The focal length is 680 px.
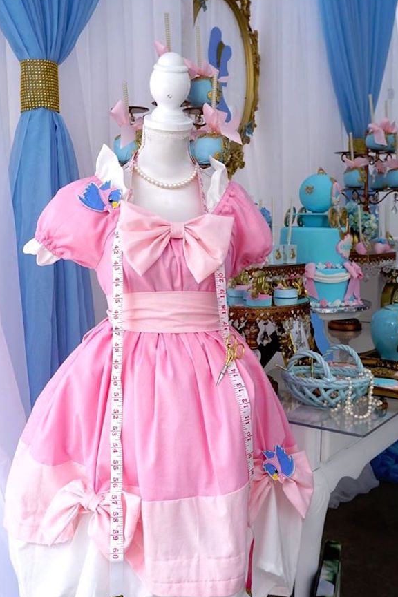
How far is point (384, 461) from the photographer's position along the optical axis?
2.54 metres

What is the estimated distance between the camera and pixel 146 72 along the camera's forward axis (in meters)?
1.65

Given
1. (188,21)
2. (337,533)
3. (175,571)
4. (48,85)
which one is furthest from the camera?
(337,533)

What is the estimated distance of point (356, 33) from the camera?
259cm

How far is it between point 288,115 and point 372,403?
1256 millimetres

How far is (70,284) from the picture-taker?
1407mm

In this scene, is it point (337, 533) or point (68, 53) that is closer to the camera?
point (68, 53)

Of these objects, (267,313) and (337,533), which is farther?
(337,533)

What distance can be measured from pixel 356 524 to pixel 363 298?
0.80 metres

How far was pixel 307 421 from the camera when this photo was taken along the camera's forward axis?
1295mm

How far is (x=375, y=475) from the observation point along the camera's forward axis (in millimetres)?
2533

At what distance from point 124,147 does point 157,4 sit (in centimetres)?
54

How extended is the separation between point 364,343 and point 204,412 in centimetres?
121

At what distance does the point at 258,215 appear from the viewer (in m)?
1.06

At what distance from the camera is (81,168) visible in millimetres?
1532

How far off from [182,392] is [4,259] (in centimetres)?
61

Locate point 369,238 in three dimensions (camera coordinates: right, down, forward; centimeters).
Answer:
(58, -21, 235)

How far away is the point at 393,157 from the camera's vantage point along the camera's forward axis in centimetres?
258

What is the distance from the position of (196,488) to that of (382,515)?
60.4 inches

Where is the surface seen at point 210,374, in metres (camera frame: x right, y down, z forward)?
(0.02, 0.11, 0.97)

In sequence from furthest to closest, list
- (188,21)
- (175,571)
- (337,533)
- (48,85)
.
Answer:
(337,533) > (188,21) > (48,85) > (175,571)

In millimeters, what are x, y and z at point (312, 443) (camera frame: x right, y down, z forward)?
(212, 271, 1276)
